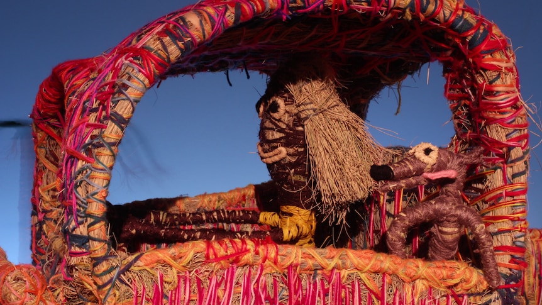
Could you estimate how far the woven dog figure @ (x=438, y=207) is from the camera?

1.71 m.

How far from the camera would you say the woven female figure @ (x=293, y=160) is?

1.81 m.

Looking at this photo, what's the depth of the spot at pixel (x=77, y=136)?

1.49 m.

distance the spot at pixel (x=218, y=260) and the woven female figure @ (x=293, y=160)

0.36 m.

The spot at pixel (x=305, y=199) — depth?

1.84 m.

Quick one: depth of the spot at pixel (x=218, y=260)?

1.52 m.

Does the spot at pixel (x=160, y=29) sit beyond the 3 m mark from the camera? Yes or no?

No.

